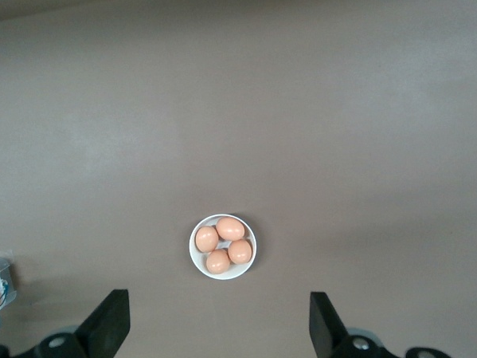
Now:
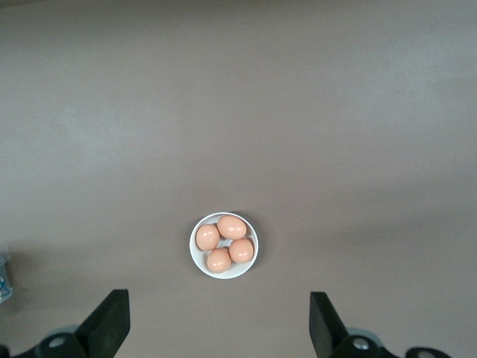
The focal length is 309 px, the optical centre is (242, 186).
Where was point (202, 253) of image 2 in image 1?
[202, 255]
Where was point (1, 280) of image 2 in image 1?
[5, 283]
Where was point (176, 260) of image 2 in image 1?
[176, 262]
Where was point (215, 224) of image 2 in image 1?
[214, 226]
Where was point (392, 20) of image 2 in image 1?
[384, 25]
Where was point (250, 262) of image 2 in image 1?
[249, 263]
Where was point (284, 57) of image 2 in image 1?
[280, 62]
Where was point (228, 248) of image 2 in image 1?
[227, 249]
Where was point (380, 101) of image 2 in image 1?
[373, 104]
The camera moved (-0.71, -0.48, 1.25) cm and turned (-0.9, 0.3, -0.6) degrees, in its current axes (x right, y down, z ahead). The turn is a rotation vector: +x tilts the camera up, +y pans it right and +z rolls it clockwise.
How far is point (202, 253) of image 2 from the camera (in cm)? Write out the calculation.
Match in image 1: (202, 255)
Lens distortion: small
Without the rotation = (202, 255) rotated by (0.9, -0.3, 0.6) degrees = (200, 250)
Shift in y = 250 - 253 = -3 px, too small to triangulate
Estimated depth: about 55.0 cm
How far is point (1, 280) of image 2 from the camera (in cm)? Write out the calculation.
Match in image 1: (5, 283)
Lens distortion: small
Without the rotation = (5, 283) rotated by (0.9, -0.3, 0.6) degrees = (3, 276)
Shift in y = 276 - 280 = -4 px, too small to triangulate
Estimated depth: about 57.8 cm
